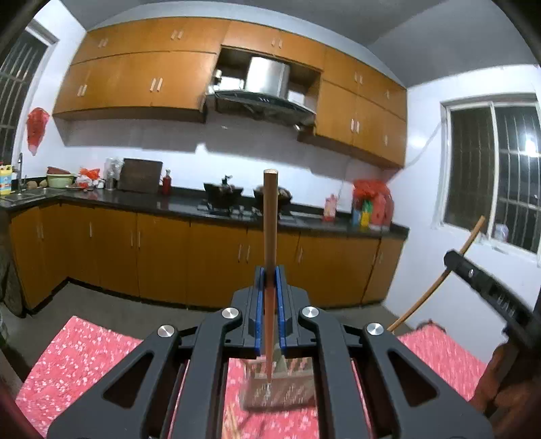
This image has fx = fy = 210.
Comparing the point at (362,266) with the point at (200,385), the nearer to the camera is the point at (200,385).
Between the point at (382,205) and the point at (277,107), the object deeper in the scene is the point at (382,205).
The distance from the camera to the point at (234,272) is 1.41 meters.
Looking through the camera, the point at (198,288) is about 1.38 meters away.
